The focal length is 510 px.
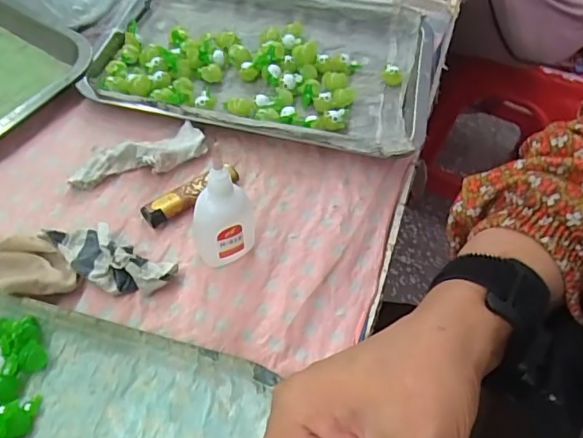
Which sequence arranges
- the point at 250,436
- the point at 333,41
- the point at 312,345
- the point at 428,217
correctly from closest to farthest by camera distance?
the point at 250,436 → the point at 312,345 → the point at 333,41 → the point at 428,217

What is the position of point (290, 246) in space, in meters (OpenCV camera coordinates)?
(-0.001, 0.021, 0.388)

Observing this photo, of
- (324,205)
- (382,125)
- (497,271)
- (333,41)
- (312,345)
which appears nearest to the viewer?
(497,271)

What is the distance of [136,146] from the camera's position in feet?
1.313

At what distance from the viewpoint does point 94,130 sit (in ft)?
1.423

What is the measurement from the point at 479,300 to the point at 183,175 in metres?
0.262

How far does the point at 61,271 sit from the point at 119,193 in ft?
0.277

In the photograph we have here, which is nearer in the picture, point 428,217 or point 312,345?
point 312,345

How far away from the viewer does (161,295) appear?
1.148ft

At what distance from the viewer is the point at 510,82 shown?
953mm

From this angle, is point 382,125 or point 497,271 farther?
point 382,125

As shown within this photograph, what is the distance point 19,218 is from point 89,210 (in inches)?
2.00

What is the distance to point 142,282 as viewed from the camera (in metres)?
0.341

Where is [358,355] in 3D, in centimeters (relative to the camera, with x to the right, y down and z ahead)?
(3.0, 6.0, 22.1)

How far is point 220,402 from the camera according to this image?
0.996ft

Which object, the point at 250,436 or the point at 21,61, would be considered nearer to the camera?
the point at 250,436

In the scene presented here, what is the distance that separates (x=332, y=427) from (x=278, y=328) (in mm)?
145

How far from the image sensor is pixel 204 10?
539 millimetres

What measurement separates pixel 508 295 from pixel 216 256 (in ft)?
0.645

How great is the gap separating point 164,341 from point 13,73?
1.035ft

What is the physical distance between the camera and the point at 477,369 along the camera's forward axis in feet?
0.706

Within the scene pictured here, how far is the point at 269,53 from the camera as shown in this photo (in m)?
0.473

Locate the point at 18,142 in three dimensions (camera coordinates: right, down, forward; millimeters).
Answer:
(-228, -64, 421)
